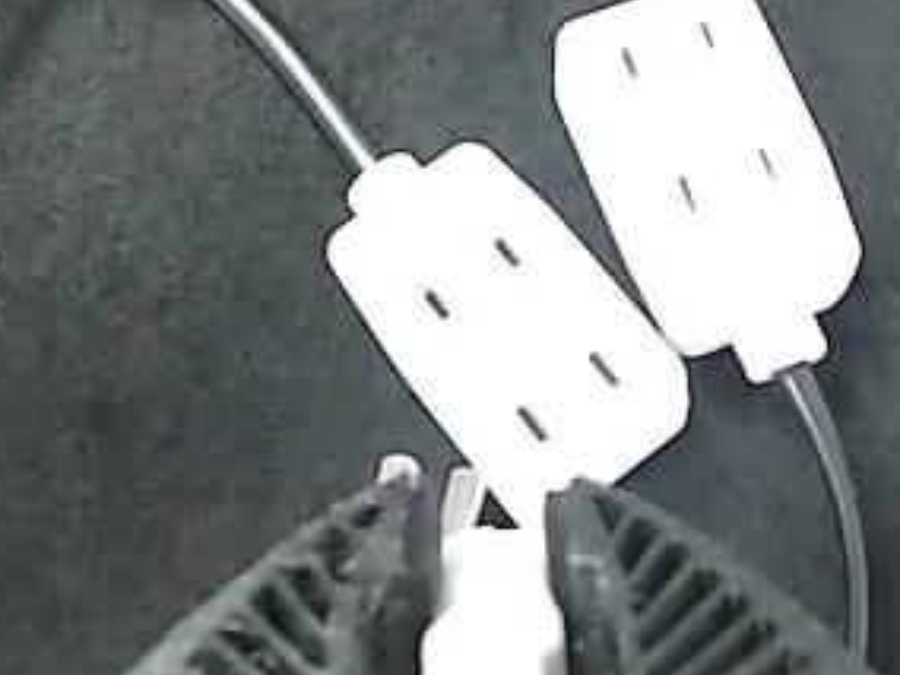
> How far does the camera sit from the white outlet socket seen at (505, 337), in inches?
7.3 inches
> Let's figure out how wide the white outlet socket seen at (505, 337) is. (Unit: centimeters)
3.0 centimeters
